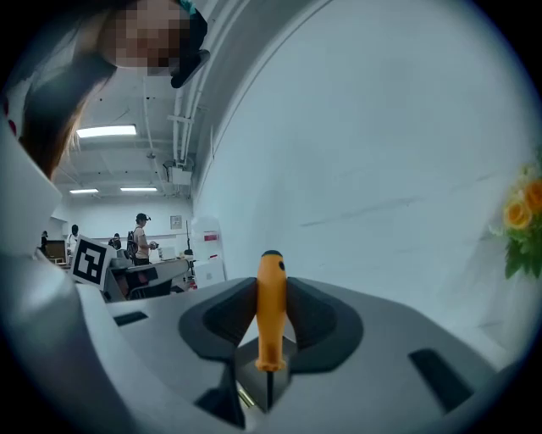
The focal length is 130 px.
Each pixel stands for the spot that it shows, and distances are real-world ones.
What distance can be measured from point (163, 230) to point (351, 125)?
552.7 centimetres

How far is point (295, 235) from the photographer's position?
1.466 feet

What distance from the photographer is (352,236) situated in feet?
0.95

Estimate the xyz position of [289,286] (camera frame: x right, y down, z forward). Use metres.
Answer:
(0.015, 0.060, 0.099)

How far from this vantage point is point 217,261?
117.7 cm

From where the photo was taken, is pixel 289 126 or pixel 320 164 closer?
pixel 320 164

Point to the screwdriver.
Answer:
(271, 326)

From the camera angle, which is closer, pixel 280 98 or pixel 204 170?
pixel 280 98

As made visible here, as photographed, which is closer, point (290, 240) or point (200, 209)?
point (290, 240)

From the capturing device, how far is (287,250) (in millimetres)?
483

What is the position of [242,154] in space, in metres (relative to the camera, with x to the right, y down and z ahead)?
(-0.186, -0.397, 0.792)

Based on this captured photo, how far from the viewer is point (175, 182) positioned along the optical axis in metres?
3.00

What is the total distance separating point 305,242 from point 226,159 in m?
1.01

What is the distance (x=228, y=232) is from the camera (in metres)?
1.04

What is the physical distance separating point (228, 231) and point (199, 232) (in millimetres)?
377

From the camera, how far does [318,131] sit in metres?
0.35

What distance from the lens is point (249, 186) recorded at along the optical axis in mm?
720

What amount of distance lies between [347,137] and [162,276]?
50.0 centimetres
